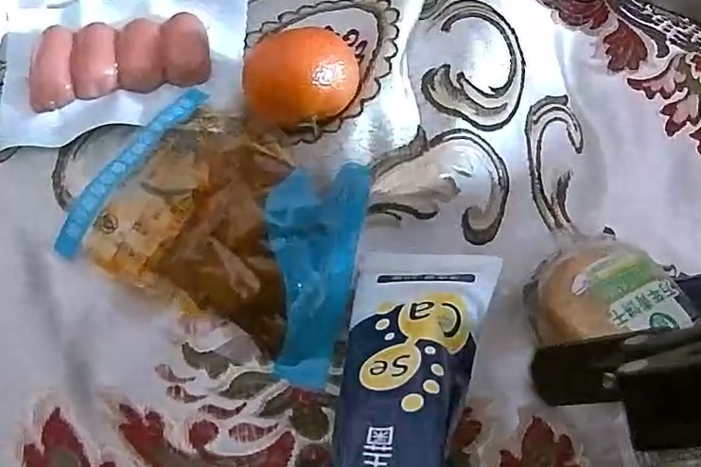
With scissors working down from the picture's top, which of the tangerine located at (301,76) or the crumpled blue wrapper do they reach first?
the tangerine
Using screen coordinates where y increases downward, is the dy needed to move a cursor from the crumpled blue wrapper to the navy stick sachet located at (398,455) negative or positive?
positive
